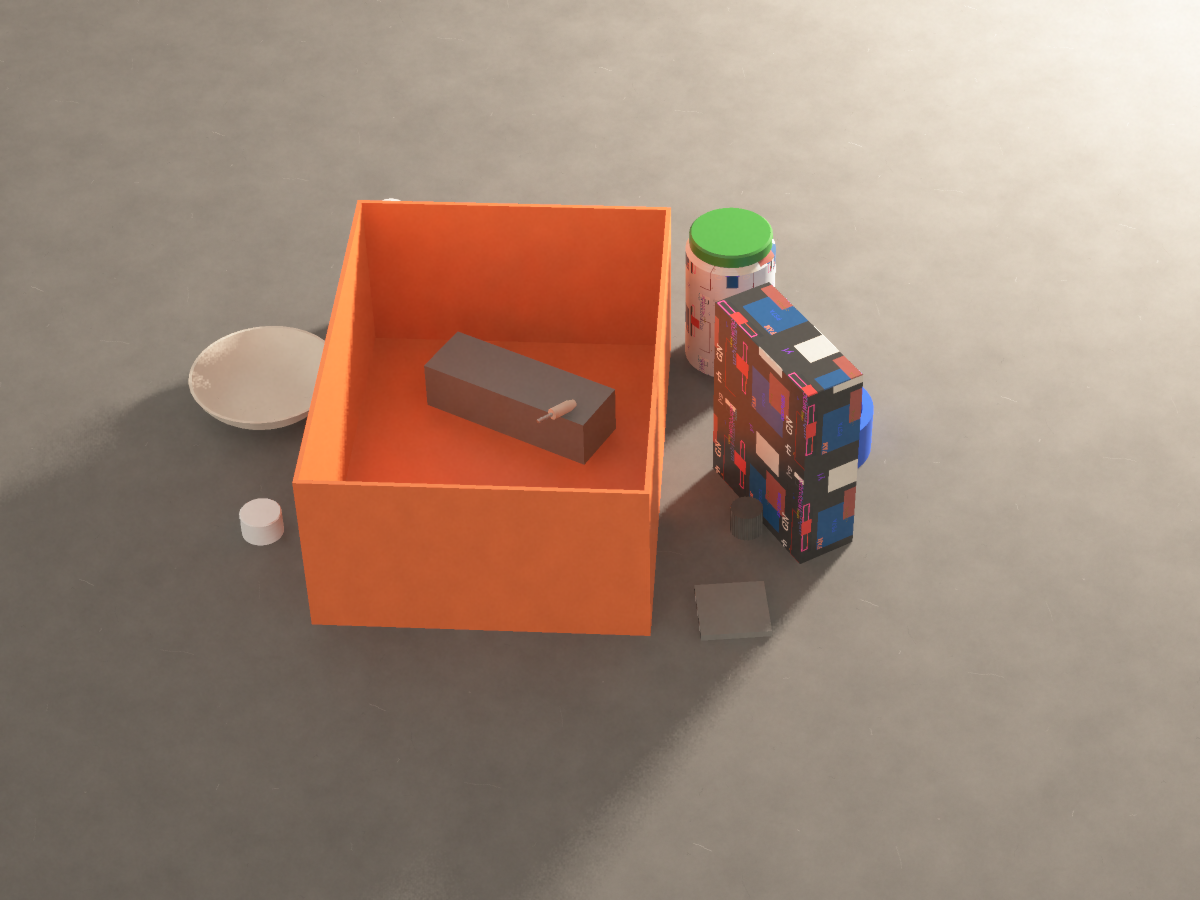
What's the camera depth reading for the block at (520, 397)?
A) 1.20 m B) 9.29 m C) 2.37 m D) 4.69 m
C
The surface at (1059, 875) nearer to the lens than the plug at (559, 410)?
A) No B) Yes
B
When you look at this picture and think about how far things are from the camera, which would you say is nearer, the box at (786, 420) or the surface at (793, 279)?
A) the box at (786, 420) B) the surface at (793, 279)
A
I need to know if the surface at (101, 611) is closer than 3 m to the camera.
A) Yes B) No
A
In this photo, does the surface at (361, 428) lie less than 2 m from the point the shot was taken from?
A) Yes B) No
B
